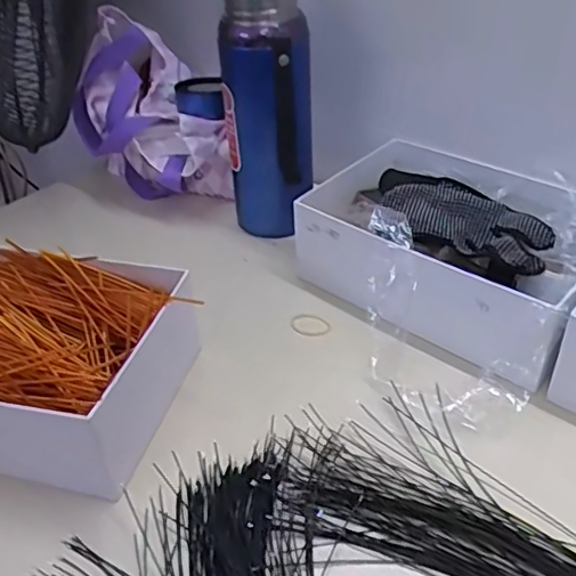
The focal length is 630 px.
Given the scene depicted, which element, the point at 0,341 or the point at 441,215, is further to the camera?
the point at 441,215

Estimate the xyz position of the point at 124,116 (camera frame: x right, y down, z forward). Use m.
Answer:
(-0.163, -0.171, 0.631)

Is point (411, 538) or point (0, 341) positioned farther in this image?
point (0, 341)

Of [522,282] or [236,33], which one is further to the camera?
[236,33]

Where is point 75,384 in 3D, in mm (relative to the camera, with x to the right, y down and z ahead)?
(-136, 62, 406)

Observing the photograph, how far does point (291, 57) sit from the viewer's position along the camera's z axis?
51.3 centimetres

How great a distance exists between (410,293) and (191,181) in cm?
32.1

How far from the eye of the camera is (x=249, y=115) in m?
0.568

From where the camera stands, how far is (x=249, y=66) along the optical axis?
1.749 ft

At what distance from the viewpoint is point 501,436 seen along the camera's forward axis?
42.4 centimetres

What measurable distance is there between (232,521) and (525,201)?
362 mm

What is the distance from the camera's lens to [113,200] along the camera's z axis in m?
0.706

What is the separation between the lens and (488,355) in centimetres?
43.2

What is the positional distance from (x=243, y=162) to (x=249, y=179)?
0.020 meters

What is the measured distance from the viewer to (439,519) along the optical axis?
37.9 centimetres

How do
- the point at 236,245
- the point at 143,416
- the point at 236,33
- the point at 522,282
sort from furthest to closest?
the point at 236,245, the point at 236,33, the point at 522,282, the point at 143,416

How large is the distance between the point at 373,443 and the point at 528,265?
16.6 centimetres

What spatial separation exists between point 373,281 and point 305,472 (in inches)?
5.88

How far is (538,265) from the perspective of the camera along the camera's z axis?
1.463 feet

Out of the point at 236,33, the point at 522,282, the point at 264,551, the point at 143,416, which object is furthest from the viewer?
the point at 236,33

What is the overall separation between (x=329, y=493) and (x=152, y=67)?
0.484 meters

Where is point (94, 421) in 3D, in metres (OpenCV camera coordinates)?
(-0.111, 0.076, 0.362)

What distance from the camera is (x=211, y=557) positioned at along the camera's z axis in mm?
369
